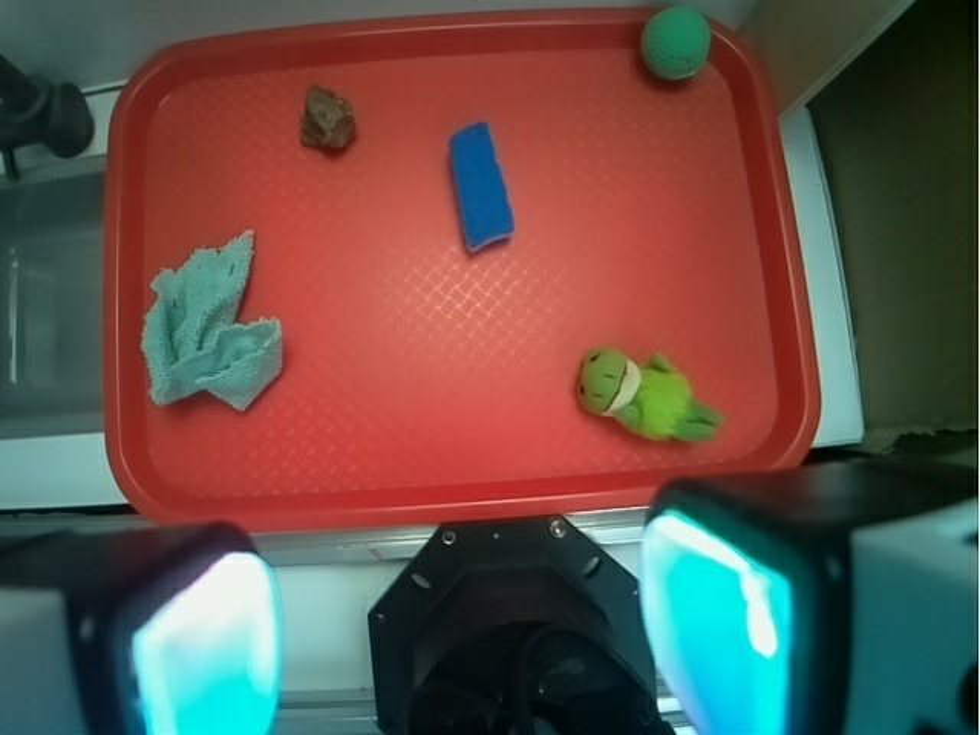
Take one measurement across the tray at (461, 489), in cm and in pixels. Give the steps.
Actual size ≈ 40.8 cm
Opposite edges: (106, 290), (798, 247)
Size in the image = √((798 − 106)² + (290 − 247)²) = 693 px
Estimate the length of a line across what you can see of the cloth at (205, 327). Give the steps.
Actual size ≈ 8.5 cm
Opposite edges: (185, 262), (229, 405)
Size in the image = √((229 − 185)² + (405 − 262)²) = 150 px
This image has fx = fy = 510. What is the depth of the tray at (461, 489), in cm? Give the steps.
Depth = focal length × actual size ÷ size in the image = 510 × 40.8 ÷ 693 = 30.0 cm
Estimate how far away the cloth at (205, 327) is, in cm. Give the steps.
Depth = focal length × actual size ÷ size in the image = 510 × 8.5 ÷ 150 = 28.9 cm
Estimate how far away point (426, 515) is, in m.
0.275
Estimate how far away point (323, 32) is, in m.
0.295
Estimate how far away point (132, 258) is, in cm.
28.9
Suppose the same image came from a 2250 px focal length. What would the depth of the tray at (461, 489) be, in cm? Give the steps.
Depth = focal length × actual size ÷ size in the image = 2250 × 40.8 ÷ 693 = 132.5 cm
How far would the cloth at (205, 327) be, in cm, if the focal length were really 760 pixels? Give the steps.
Depth = focal length × actual size ÷ size in the image = 760 × 8.5 ÷ 150 = 43.1 cm
